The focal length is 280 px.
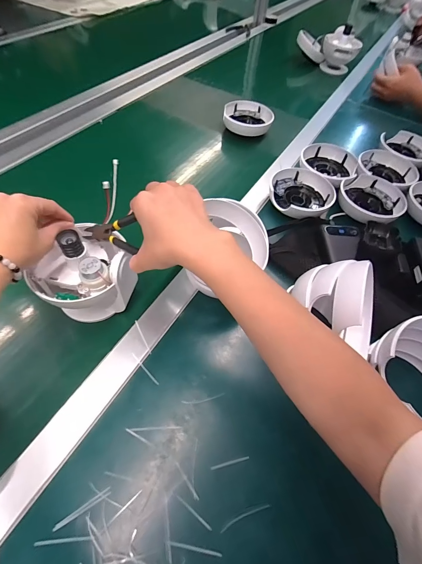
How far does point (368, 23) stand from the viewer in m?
1.721

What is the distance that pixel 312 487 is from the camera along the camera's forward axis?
0.290m

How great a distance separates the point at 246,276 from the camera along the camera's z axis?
22.7cm

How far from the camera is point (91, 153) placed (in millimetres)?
649

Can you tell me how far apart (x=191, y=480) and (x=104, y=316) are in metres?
0.218

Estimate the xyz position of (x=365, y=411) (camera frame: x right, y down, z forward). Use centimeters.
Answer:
(11.1, 9.3, 20.2)

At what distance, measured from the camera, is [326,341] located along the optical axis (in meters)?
0.219

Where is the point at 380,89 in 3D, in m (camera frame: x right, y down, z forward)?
(0.483, -0.548, 0.804)

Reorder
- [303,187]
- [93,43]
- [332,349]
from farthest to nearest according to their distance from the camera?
[93,43] → [303,187] → [332,349]

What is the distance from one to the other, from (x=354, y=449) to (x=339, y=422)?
0.071 feet

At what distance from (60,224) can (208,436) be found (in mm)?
288

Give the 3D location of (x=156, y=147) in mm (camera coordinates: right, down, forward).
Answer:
(-137, -338, 710)

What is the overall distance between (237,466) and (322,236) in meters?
0.353

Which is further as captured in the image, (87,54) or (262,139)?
(87,54)

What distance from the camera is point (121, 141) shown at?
2.235 feet

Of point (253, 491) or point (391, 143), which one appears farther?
point (391, 143)

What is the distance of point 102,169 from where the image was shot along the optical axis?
0.672 metres

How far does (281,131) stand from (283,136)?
0.87 inches

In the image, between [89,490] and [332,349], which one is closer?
[332,349]

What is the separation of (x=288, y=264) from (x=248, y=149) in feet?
1.170

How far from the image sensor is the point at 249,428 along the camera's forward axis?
31.9 centimetres

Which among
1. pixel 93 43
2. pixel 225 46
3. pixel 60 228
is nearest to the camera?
pixel 60 228

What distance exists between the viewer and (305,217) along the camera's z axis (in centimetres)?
48.2
